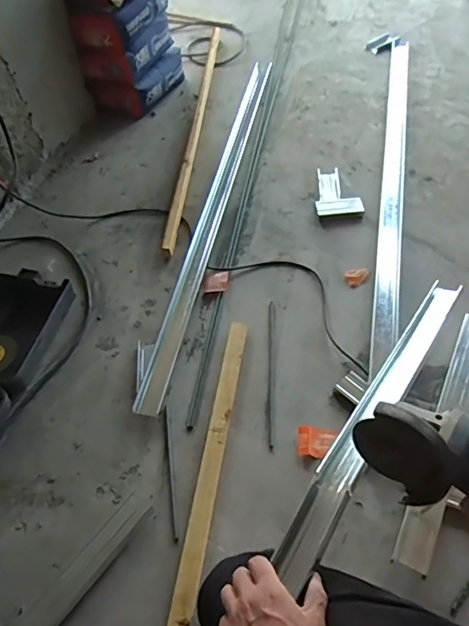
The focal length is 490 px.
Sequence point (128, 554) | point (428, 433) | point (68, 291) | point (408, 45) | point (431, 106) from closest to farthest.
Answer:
1. point (428, 433)
2. point (128, 554)
3. point (68, 291)
4. point (431, 106)
5. point (408, 45)

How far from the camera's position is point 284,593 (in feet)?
1.66

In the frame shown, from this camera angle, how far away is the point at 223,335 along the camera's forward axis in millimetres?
964

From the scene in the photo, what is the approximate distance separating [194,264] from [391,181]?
1.681ft

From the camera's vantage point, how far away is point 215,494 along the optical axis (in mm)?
783

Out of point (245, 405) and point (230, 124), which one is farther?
point (230, 124)

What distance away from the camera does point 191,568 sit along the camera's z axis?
719 millimetres

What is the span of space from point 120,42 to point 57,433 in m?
0.95

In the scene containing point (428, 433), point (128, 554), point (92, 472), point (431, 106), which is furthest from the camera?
point (431, 106)

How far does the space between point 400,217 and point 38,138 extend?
0.90 m

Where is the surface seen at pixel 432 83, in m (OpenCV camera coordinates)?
(0.567, -0.657, 1.402)

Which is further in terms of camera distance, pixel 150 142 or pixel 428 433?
pixel 150 142

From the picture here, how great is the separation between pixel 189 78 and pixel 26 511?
1.28 metres

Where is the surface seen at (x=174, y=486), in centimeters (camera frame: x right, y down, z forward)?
(-9.8, 28.2, 79.6)

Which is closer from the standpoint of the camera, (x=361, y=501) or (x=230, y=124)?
(x=361, y=501)

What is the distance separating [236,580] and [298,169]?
3.215ft

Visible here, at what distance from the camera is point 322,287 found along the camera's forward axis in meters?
1.02

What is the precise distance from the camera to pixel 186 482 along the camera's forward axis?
79.8cm

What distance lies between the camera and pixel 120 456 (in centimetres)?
83.5

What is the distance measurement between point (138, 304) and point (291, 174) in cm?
52.8

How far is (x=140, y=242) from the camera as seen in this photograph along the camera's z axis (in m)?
1.12

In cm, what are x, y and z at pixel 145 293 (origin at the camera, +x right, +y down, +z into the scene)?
(-18.9, -4.2, 103.9)

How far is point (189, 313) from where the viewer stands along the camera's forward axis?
1.00 meters
